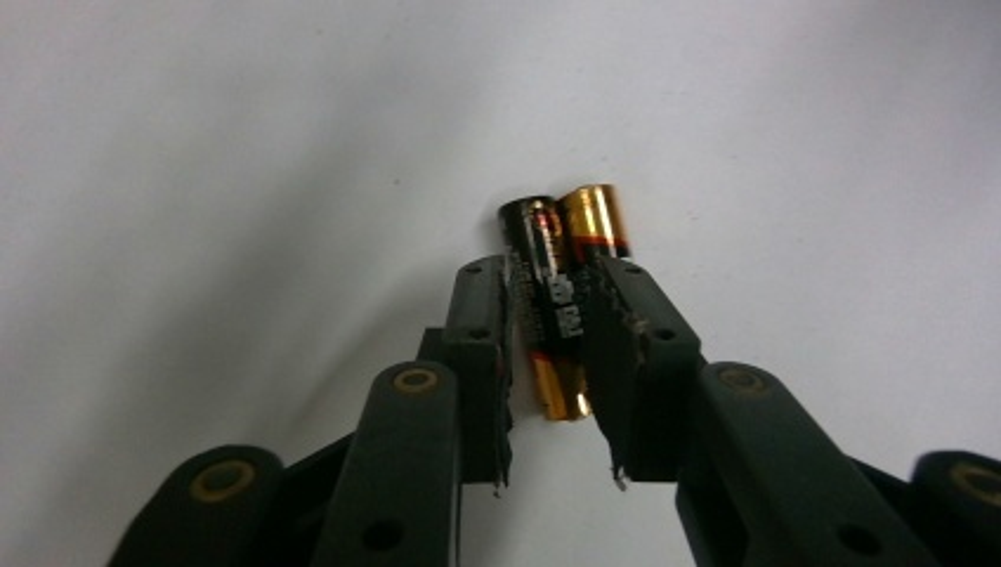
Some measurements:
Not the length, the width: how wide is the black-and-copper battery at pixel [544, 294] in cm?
I'd estimate 1.1 centimetres.
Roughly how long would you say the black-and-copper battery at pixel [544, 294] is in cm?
Estimated 4.7 centimetres.
